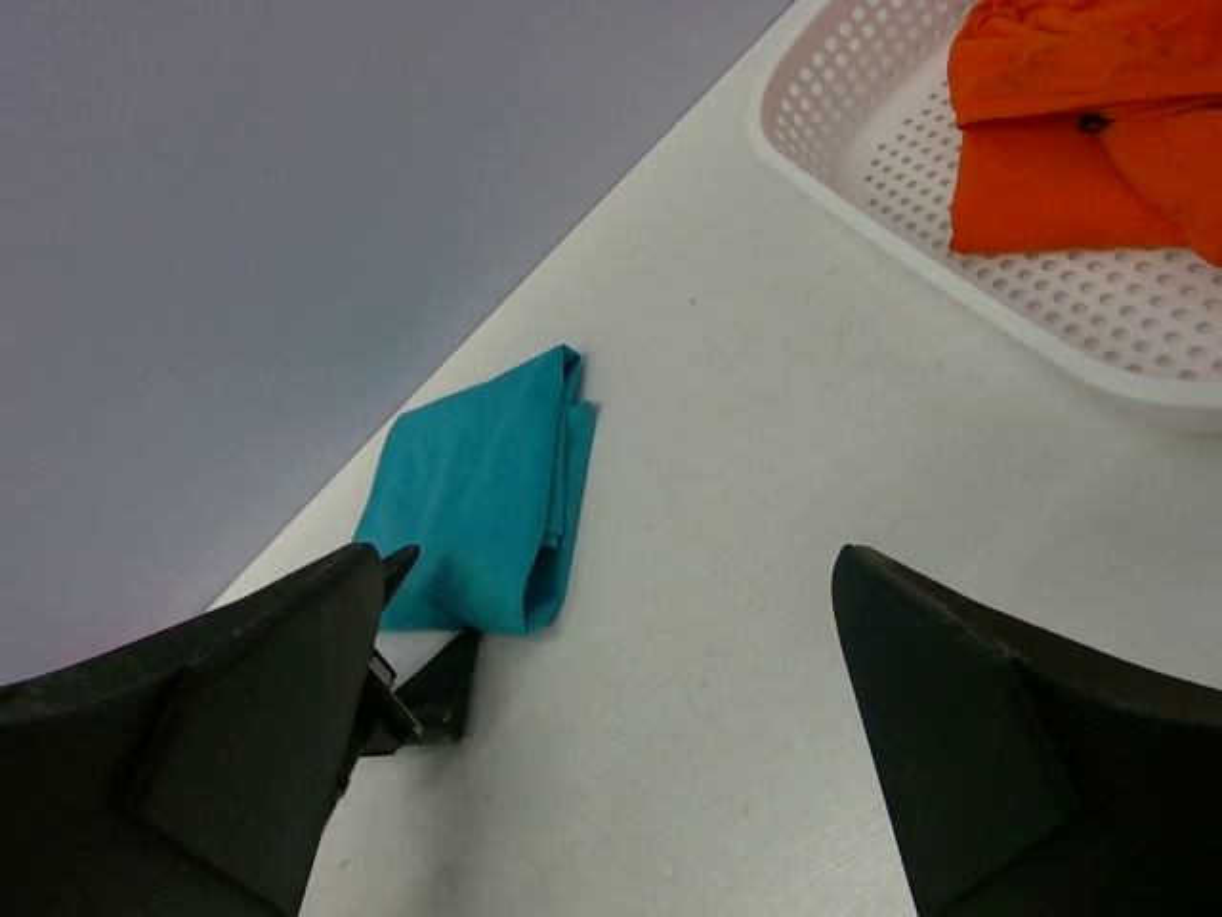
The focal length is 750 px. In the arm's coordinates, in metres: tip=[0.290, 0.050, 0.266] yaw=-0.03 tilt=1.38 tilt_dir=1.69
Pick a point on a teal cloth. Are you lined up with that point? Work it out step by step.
Teal cloth: pixel (482, 469)
Where the gripper would land if lowered straight down: (966, 706)
Gap right in the image ~ -0.302 m
Gap up in the image ~ 0.195 m
Image right, in the arm's axes = (cos(yaw), sin(yaw)) = (cos(-0.03), sin(-0.03)) = (1.000, -0.030)
Image up, in the arm's axes = (-sin(yaw), cos(yaw)) = (0.030, 1.000)
Move = gap right * image right + gap up * image up = -0.302 * (1.000, -0.030) + 0.195 * (0.030, 1.000) = (-0.296, 0.204) m
Target = tip + move = (0.290, 0.050) + (-0.296, 0.204) = (-0.006, 0.254) m
Distance to move = sqrt((-0.296)**2 + 0.204**2) = 0.359 m
Lined up (within 0.02 m)? 0.359 >= 0.02, so no
